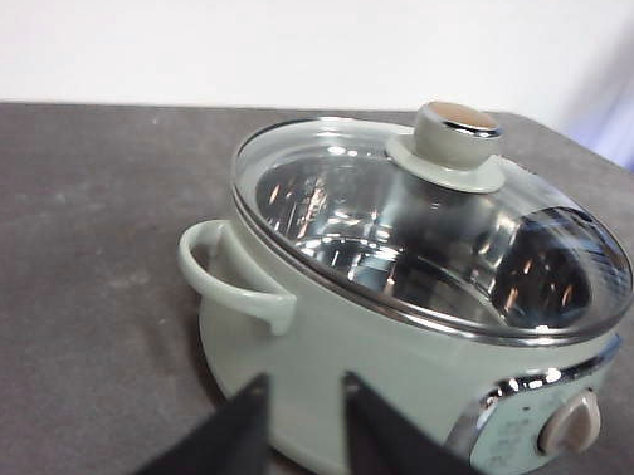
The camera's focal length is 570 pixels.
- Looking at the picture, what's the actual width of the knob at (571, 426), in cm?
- Around 3.5 cm.
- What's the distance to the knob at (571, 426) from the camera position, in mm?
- Around 284 mm.
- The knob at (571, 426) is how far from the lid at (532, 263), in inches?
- Around 5.5 in.
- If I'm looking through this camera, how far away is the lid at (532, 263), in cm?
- Around 39.3 cm.
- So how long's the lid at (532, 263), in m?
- Around 0.235 m.
